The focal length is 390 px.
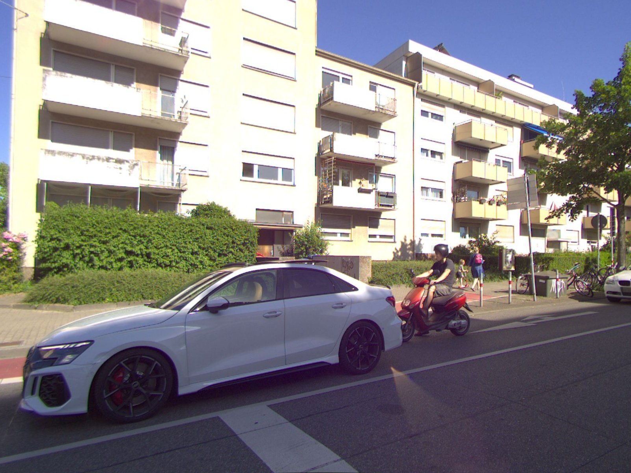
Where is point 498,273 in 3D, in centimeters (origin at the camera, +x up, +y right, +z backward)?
(-177, 911, -1912)

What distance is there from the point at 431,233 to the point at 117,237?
68.9 feet

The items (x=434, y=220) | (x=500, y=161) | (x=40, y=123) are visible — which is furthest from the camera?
(x=500, y=161)

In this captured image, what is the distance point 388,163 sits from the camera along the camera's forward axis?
25.0 metres

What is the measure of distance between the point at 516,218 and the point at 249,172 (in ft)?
74.1

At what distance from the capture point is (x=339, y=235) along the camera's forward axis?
913 inches

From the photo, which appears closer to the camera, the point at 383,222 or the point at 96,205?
the point at 96,205

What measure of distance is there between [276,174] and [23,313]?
43.2 ft

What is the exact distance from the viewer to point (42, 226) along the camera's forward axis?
12144 millimetres

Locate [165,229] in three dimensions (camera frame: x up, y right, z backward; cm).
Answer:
(21, -517, -1352)

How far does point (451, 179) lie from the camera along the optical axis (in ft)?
92.3

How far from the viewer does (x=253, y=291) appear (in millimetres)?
4829

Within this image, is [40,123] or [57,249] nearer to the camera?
[57,249]

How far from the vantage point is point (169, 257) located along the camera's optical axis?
528 inches

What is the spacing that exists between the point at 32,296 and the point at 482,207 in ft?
85.6

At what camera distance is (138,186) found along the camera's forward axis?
1626cm

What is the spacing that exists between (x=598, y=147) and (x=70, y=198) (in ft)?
70.2

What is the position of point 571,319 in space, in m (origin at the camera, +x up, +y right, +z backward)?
(-1.75, 5.61, -8.36)

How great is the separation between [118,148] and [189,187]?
3.25 meters

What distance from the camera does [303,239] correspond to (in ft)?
63.5

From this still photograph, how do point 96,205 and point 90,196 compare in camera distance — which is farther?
point 90,196

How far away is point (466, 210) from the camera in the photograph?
2705 centimetres

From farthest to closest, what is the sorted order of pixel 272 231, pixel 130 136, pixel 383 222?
pixel 383 222 → pixel 272 231 → pixel 130 136
